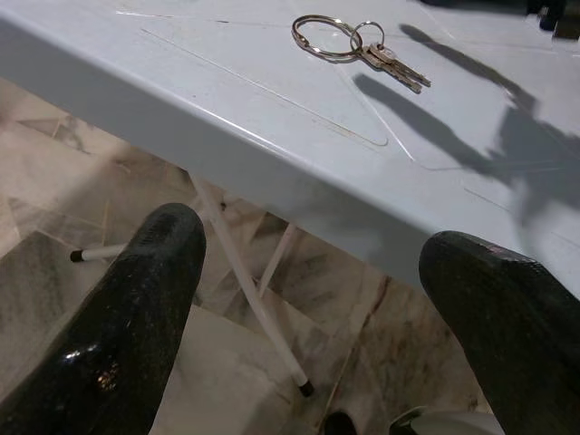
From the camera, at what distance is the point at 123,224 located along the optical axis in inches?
35.72

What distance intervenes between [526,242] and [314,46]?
151 millimetres

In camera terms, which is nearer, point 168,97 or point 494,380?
point 494,380

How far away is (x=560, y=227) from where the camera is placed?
0.172 meters

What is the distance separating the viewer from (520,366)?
0.066 metres

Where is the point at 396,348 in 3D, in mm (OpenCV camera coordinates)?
(257, 325, 902)

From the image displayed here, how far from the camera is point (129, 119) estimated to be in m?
0.179

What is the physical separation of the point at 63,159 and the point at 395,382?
3.245 feet

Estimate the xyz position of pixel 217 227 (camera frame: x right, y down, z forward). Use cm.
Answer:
(-11.8, 2.1, 59.8)

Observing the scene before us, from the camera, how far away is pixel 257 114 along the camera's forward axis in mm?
172

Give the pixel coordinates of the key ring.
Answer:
(327,35)

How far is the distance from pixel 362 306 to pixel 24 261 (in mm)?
788

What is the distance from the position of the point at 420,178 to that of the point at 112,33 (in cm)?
16.3

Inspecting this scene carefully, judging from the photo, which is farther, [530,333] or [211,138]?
[211,138]

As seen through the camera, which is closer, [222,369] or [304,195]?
[304,195]

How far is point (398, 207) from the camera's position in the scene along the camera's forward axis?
159 mm

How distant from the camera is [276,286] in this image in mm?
915

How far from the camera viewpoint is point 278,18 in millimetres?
224
